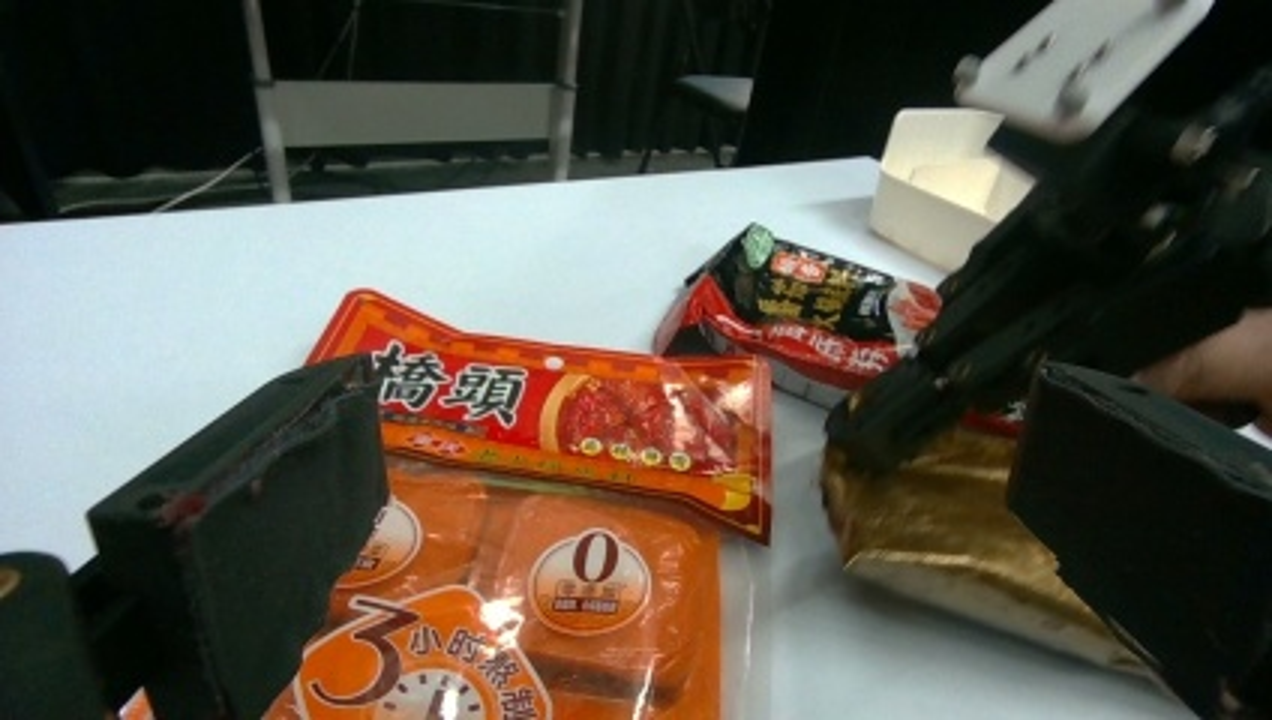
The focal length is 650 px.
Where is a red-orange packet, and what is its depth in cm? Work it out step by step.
Location: (637, 424)
Edge pixels: (319, 343), (768, 452)
Apparent size = √((768 - 319)² + (452 - 343)²) = 462 px
Physical size ≈ 18.5 cm
Depth = focal length × physical size / apparent size = 650 × 18.5 / 462 = 26.0 cm
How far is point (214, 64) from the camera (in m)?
1.756
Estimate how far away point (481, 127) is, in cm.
177.4
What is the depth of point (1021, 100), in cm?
17.1
